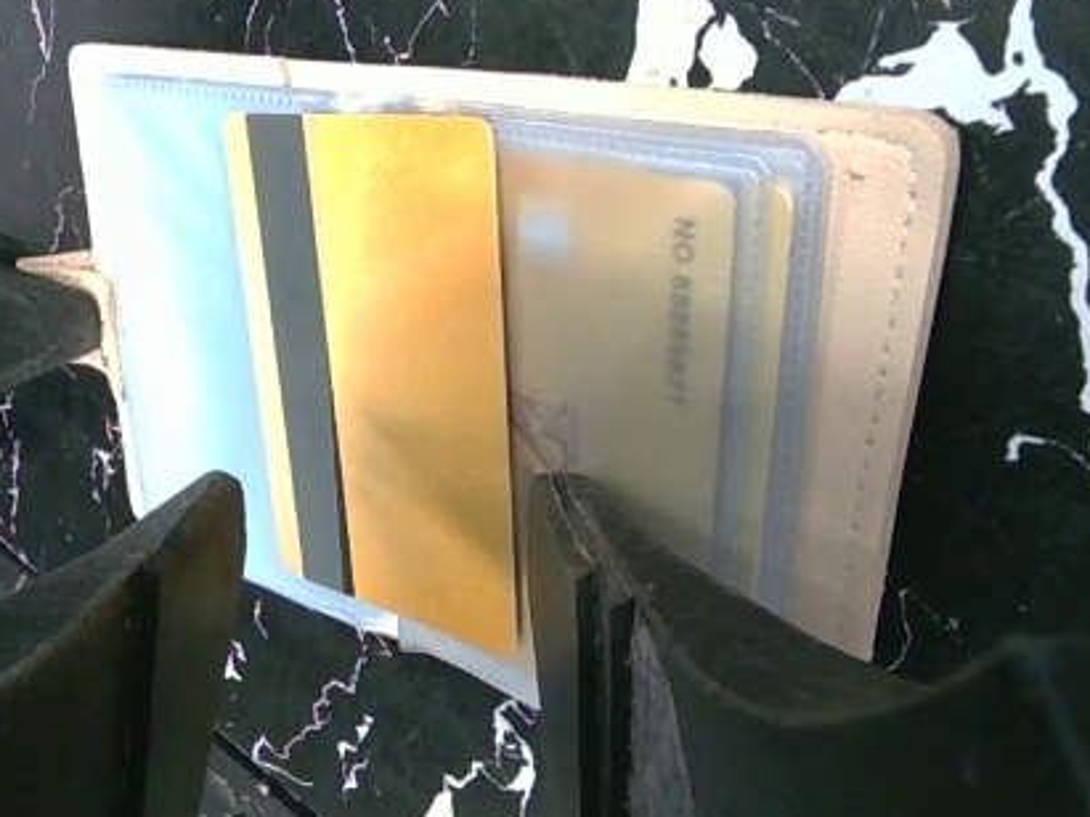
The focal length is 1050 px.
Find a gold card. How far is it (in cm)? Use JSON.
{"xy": [401, 184], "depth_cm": 15.5}
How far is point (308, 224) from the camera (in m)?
0.169
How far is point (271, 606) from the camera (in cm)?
22.2
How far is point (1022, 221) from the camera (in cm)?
11.4
